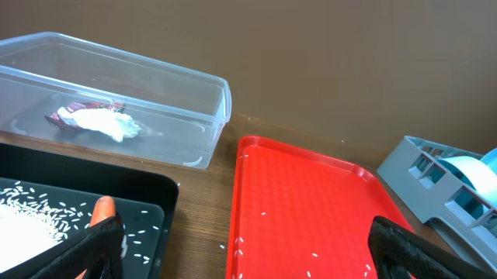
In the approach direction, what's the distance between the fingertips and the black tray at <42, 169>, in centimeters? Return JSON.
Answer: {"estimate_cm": 15.9}
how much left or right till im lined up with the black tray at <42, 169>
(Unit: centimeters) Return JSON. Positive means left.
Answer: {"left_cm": 22.5}
